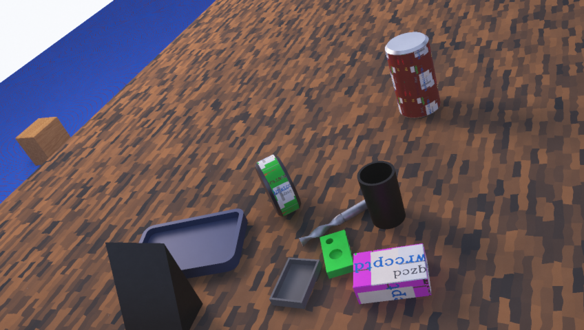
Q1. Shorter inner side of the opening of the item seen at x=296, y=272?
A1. 4 centimetres.

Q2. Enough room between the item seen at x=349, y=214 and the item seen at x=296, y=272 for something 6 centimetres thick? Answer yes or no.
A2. No.

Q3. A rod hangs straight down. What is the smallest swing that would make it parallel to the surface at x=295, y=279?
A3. 90°.

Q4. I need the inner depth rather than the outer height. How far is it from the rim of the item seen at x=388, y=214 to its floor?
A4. 7 centimetres.

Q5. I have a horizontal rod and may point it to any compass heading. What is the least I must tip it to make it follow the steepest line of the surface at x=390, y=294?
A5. 90°.

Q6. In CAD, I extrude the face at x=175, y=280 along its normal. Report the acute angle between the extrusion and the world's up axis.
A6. 90°.

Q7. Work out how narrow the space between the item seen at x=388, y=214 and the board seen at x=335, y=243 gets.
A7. 4 centimetres.

